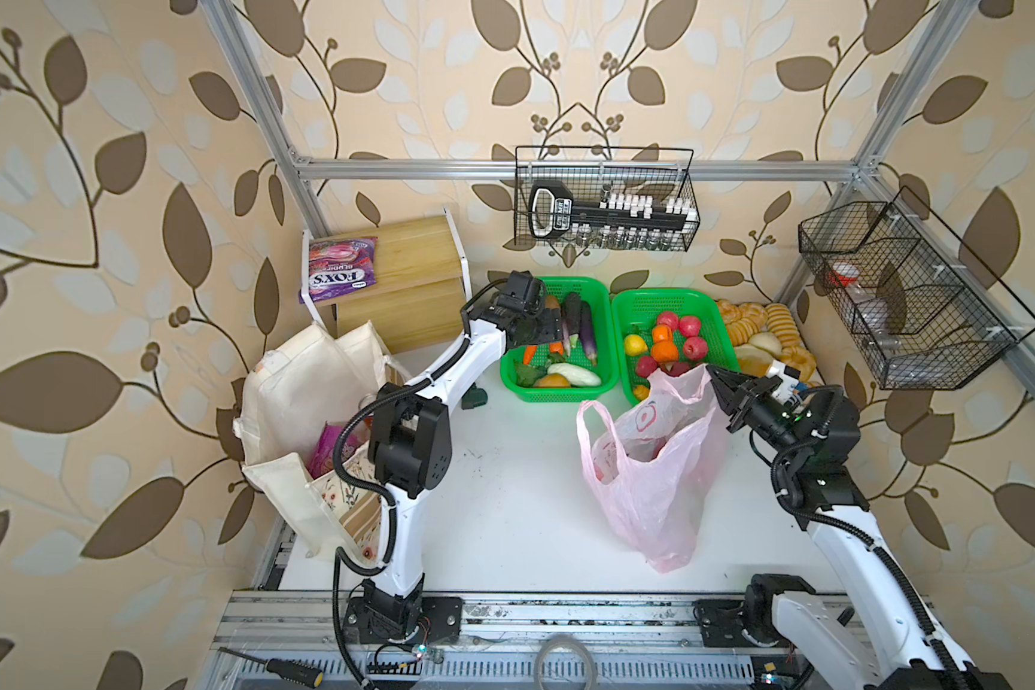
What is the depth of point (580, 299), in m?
1.18
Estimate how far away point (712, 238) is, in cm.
107.6
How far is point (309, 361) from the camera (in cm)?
81.0
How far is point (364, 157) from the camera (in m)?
0.93
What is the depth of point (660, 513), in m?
0.70
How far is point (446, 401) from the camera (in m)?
0.56
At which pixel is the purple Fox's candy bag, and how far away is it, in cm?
(339, 266), 81.4 cm
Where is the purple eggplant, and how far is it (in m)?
(587, 334), 1.126 m
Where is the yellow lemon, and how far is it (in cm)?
(634, 345), 108.0 cm
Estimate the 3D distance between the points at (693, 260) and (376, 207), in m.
0.79
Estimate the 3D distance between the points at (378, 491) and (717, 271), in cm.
98.1
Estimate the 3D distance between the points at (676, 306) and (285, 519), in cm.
97.4
